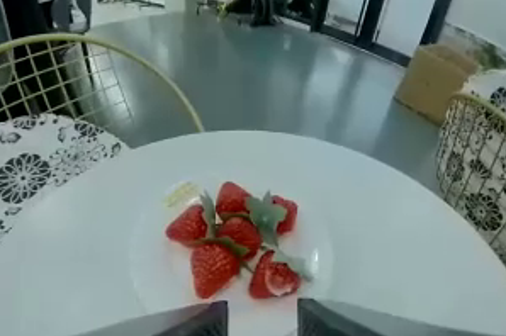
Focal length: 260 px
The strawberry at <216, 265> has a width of 1.2 inches.
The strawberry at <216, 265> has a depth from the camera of 6.1 inches.
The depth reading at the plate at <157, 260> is 6.9 inches.
